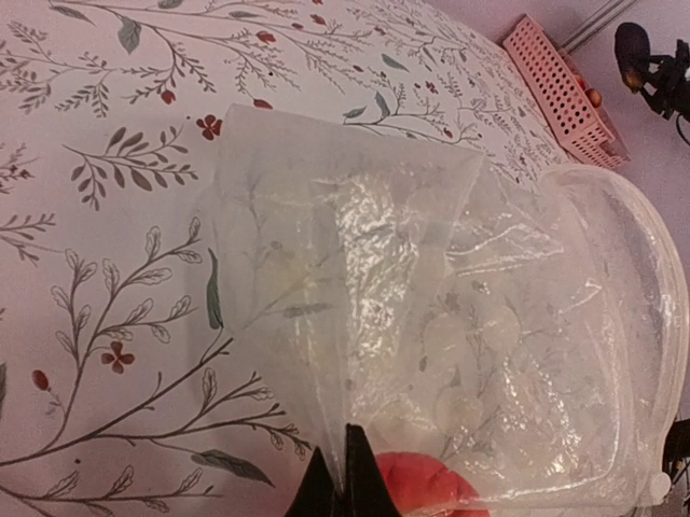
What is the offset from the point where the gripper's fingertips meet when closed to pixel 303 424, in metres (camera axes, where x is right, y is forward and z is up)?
(-0.017, 0.052, -0.022)

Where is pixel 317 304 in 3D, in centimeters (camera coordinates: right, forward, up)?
(-1.1, 16.4, -2.3)

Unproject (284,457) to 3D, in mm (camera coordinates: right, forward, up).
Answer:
(-24, 135, -85)

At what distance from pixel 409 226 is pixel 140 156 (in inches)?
5.86

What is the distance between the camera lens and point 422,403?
0.166 meters

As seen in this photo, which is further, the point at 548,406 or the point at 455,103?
the point at 455,103

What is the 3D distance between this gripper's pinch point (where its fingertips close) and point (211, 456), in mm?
63

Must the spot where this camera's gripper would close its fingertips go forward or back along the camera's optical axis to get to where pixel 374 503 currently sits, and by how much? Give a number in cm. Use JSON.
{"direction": "back", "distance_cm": 3.5}

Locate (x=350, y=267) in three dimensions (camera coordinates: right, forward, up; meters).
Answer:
(0.005, 0.180, -0.007)

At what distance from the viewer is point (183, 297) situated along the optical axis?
0.141 m

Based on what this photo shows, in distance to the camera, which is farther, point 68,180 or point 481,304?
point 481,304

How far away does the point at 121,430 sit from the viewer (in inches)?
4.24

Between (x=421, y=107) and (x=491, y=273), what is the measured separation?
16.0cm

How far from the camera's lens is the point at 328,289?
0.169 meters

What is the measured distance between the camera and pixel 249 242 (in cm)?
16.4

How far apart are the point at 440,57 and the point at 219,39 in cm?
27.3

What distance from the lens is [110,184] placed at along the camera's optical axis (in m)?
0.140

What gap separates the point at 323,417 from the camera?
143 mm

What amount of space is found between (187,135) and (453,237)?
0.168 meters

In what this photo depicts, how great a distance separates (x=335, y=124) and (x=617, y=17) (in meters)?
0.788

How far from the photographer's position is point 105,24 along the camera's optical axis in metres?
0.165

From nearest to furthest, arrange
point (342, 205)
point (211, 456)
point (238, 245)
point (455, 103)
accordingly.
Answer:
point (211, 456), point (238, 245), point (342, 205), point (455, 103)

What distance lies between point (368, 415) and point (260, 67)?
0.704 feet

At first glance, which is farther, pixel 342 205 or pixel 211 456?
pixel 342 205

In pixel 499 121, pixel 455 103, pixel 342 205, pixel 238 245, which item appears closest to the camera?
pixel 238 245

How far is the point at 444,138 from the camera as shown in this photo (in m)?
0.298

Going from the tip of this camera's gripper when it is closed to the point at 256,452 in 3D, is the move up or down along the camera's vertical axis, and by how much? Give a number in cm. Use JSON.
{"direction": "down", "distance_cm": 2.9}
